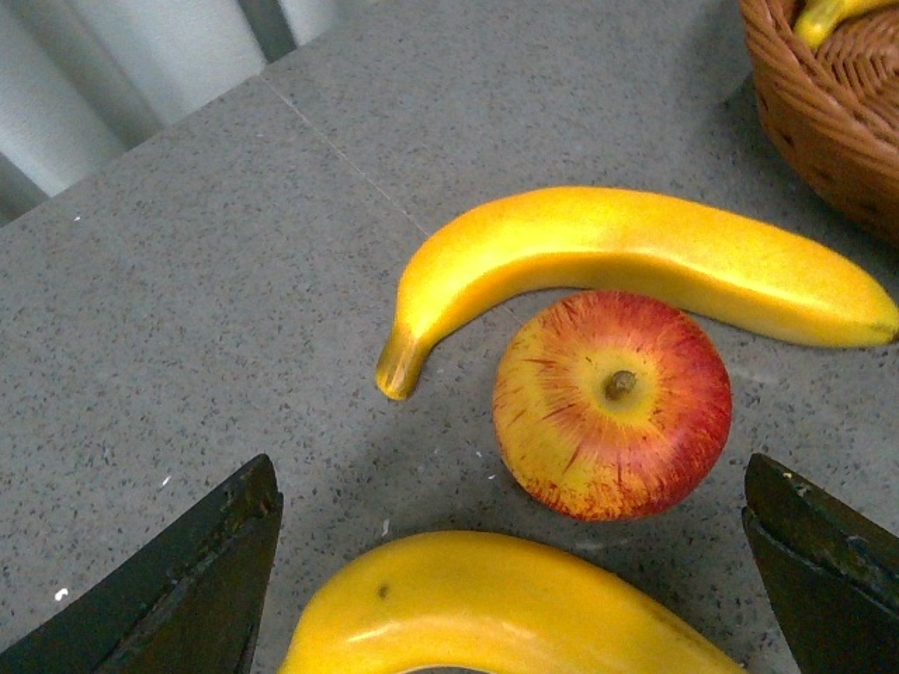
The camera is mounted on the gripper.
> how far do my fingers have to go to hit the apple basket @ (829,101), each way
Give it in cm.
12.0 right; 4.7 up; 12.6 forward
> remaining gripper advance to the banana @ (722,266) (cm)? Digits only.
11.1
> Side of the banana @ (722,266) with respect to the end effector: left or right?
right
